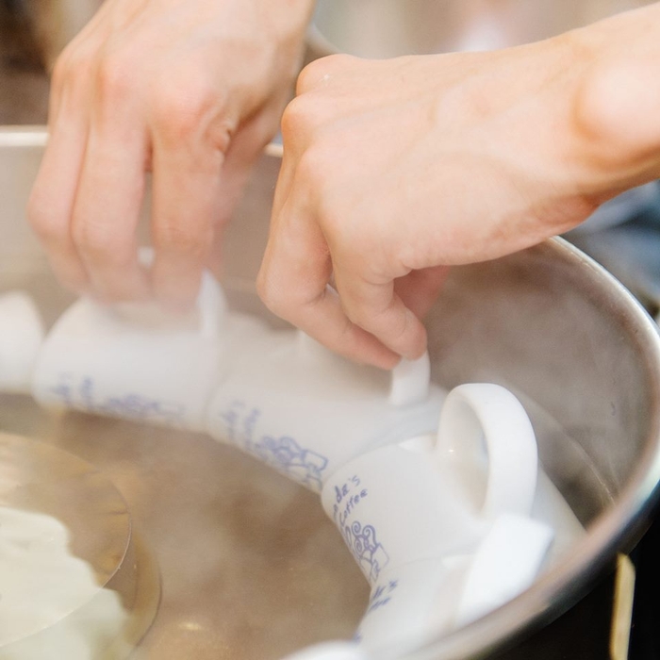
[INFO] true width of the cup handle at (493, 439): 0.029 metres
[INFO] the cup handle at (493, 439) depth (from camera): 0.346 metres
